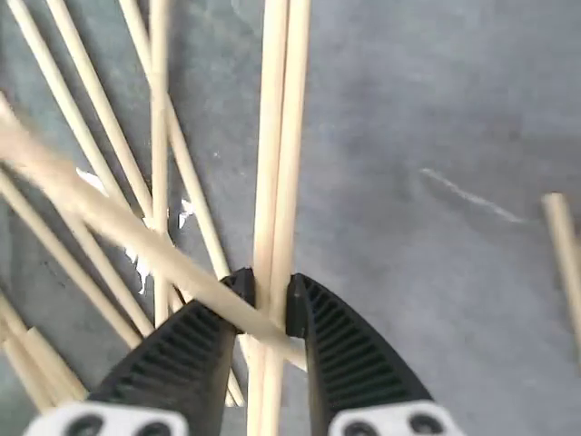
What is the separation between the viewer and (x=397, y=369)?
9.1 cm

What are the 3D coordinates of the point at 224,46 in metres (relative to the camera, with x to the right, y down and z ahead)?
(-0.029, -0.066, 0.158)

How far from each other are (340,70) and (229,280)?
91 millimetres

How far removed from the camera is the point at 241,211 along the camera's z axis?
17.4 cm

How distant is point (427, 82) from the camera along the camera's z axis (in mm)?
158

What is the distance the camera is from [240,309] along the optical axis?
0.11 metres

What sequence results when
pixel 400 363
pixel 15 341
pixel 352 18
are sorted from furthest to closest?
pixel 15 341
pixel 352 18
pixel 400 363

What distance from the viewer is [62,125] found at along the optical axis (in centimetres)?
16.8

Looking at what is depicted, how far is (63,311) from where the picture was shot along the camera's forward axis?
0.618ft

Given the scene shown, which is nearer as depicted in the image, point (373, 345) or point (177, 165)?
point (373, 345)

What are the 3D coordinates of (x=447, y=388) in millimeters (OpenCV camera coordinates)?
(68, 78, 188)

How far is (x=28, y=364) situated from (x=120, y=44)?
0.15 metres

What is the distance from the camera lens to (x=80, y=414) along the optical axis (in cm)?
7.2

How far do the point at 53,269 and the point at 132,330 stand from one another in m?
0.04

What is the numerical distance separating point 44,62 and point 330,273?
0.14 m

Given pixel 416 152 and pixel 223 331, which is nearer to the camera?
pixel 223 331

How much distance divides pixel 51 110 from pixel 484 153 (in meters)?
0.17

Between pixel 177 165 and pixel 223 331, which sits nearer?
pixel 223 331

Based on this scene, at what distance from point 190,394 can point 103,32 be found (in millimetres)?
142

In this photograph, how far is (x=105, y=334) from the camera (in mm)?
191

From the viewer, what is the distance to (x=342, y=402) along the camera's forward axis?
8.3cm

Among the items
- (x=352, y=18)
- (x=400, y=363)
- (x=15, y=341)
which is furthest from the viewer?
(x=15, y=341)

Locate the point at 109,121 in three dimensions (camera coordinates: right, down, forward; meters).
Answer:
(-0.075, -0.039, 0.164)
